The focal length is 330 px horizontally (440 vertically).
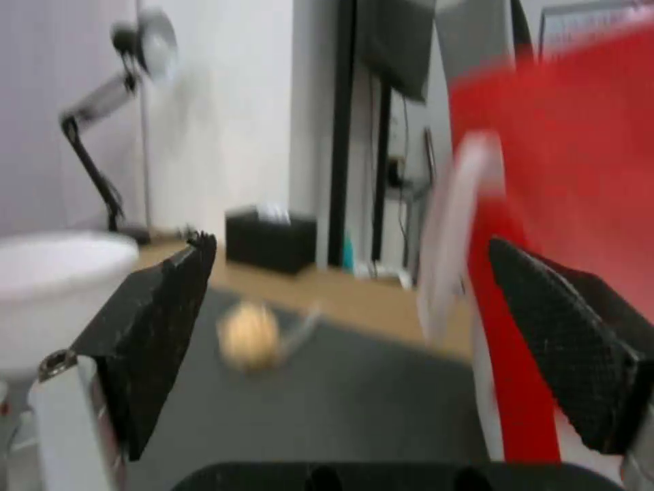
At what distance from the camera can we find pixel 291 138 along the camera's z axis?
893 mm

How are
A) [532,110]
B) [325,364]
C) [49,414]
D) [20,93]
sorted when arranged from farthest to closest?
[20,93]
[325,364]
[532,110]
[49,414]

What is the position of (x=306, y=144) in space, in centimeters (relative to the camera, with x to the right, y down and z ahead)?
(-6.3, -20.7, 96.3)

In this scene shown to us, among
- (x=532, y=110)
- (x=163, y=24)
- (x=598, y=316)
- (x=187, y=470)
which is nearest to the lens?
(x=598, y=316)

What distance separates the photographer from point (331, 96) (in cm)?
106.2

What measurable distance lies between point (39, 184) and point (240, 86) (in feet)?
2.576

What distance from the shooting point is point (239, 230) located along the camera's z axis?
0.817 meters

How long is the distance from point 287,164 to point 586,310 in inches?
33.26

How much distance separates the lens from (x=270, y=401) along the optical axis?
411mm

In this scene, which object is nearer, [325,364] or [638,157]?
[638,157]

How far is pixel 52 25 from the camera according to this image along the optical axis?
1.101 m

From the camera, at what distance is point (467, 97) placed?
0.777 ft

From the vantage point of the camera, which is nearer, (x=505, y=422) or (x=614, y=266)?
(x=614, y=266)

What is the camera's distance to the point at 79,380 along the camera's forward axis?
6.3cm

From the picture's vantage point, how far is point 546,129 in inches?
7.51

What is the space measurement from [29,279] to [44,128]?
2.679 ft

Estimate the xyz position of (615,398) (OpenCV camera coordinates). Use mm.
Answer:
(65, 27, 74)

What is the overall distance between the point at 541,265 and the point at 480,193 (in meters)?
0.134

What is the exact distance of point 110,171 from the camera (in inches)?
43.02

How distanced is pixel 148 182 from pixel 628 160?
1.205 meters

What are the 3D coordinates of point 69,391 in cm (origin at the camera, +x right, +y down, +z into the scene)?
(-4.9, 2.1, 6.2)

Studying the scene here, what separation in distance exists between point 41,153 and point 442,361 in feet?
4.399

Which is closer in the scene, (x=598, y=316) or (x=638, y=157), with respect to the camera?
(x=598, y=316)
